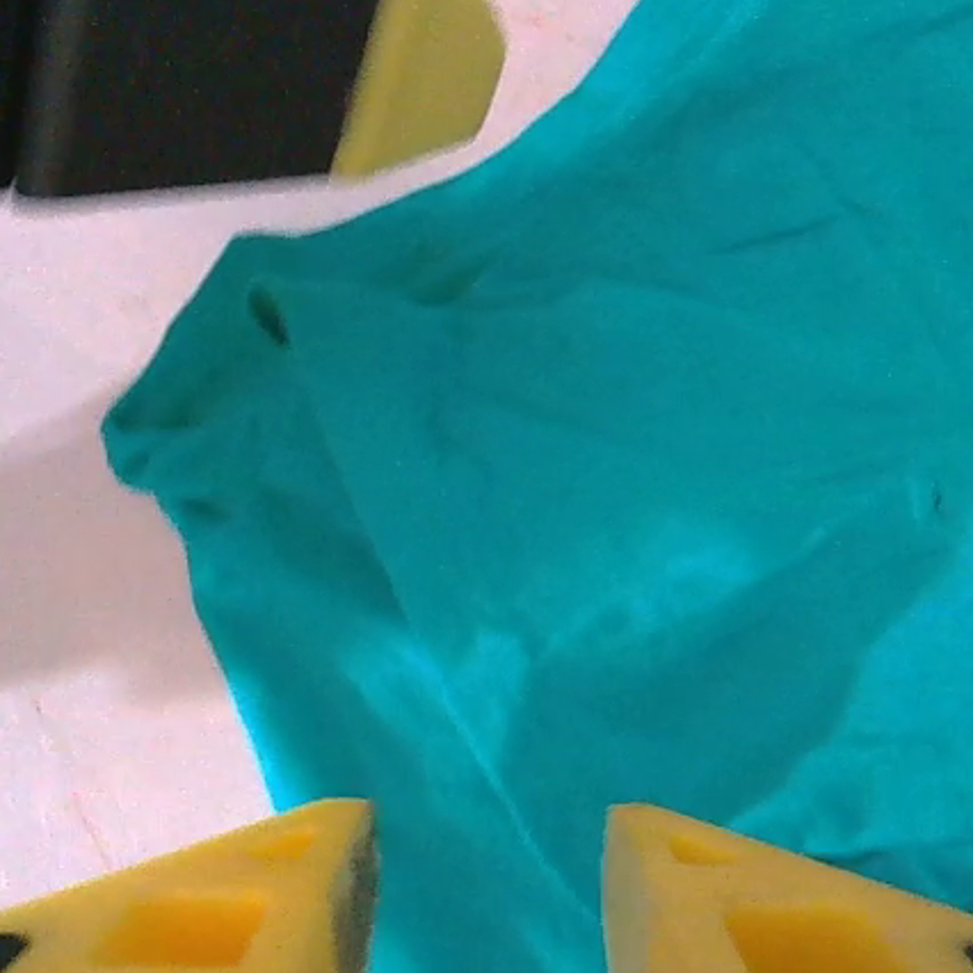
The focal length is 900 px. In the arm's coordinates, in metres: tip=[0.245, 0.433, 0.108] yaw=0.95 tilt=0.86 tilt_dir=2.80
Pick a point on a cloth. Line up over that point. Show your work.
Cloth: at (716, 389)
Going straight down, the gripper lands at: (626, 846)
Offset right in the image ≈ 0.025 m
Offset up in the image ≈ 0.096 m
Image right, in the arm's axes = (cos(yaw), sin(yaw)) = (cos(0.95), sin(0.95)) = (0.582, 0.813)
Image up, in the arm's axes = (-sin(yaw), cos(yaw)) = (-0.813, 0.582)
Move = offset right · image right + offset up · image up = 0.025 · (0.582, 0.813) + 0.096 · (-0.813, 0.582) = (-0.063, 0.076) m
New position = tip + move = (0.245, 0.433) + (-0.063, 0.076) = (0.182, 0.509) m
Distance to move = √((-0.063)² + 0.076²) = 0.099 m
Already lined up (within 0.02 m)? 0.099 ≥ 0.02, so no
